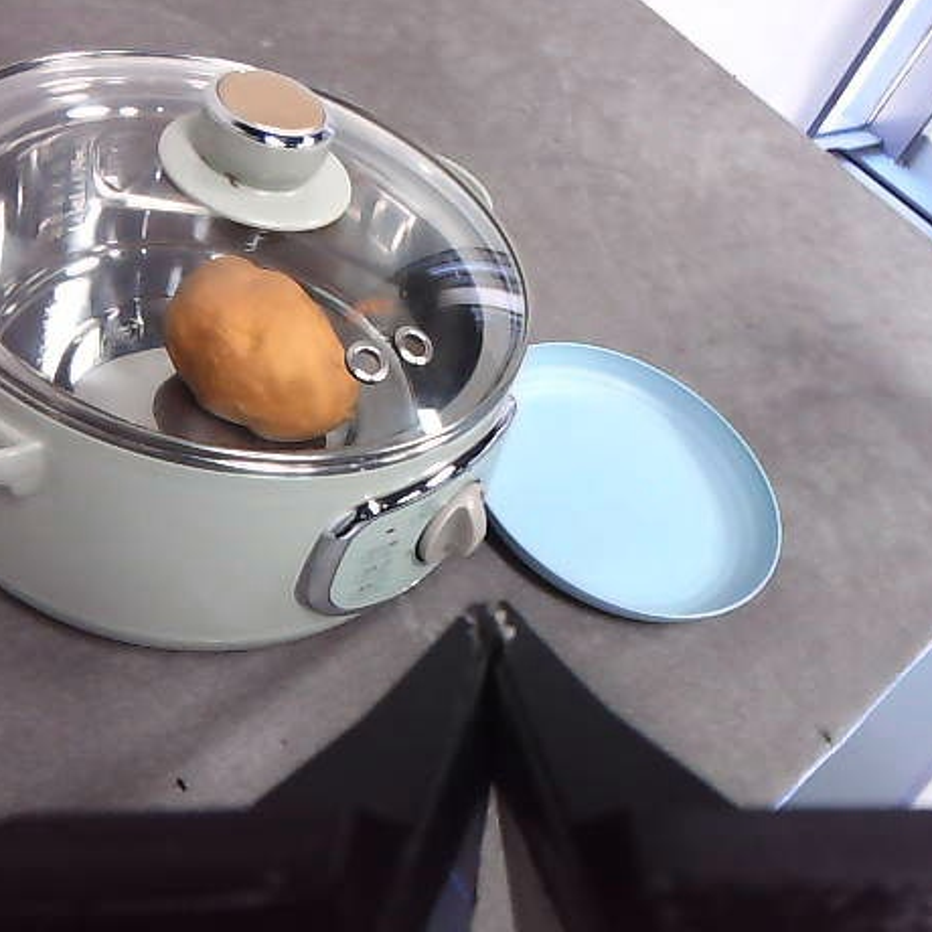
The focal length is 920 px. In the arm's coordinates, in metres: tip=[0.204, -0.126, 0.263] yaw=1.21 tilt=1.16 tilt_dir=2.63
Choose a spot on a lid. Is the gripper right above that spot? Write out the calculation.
Lid: at (213, 264)
Spot straight below the gripper: below the picture
Offset right in the picture ≈ -0.077 m
Offset up in the picture ≈ 0.271 m
Picture right, in the arm's axes = (cos(yaw), sin(yaw)) = (cos(1.21), sin(1.21)) = (0.353, 0.936)
Picture up, in the arm's axes = (-sin(yaw), cos(yaw)) = (-0.936, 0.353)
Move = offset right × picture right + offset up × picture up = -0.077 × (0.353, 0.936) + 0.271 × (-0.936, 0.353) = (-0.281, 0.024) m
New position = tip + move = (0.204, -0.126) + (-0.281, 0.024) = (-0.077, -0.102) m
Distance to move = √((-0.281)² + 0.024²) = 0.282 m
Lined up (within 0.02 m)? 0.282 ≥ 0.02, so no
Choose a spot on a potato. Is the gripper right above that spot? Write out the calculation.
Potato: at (256, 347)
Spot straight below the gripper: below the picture
Offset right in the picture ≈ -0.050 m
Offset up in the picture ≈ 0.221 m
Picture right, in the arm's axes = (cos(yaw), sin(yaw)) = (cos(1.21), sin(1.21)) = (0.353, 0.936)
Picture up, in the arm's axes = (-sin(yaw), cos(yaw)) = (-0.936, 0.353)
Move = offset right × picture right + offset up × picture up = -0.050 × (0.353, 0.936) + 0.221 × (-0.936, 0.353) = (-0.225, 0.031) m
New position = tip + move = (0.204, -0.126) + (-0.225, 0.031) = (-0.021, -0.095) m
Distance to move = √((-0.225)² + 0.031²) = 0.227 m
Lined up (within 0.02 m)? 0.227 ≥ 0.02, so no
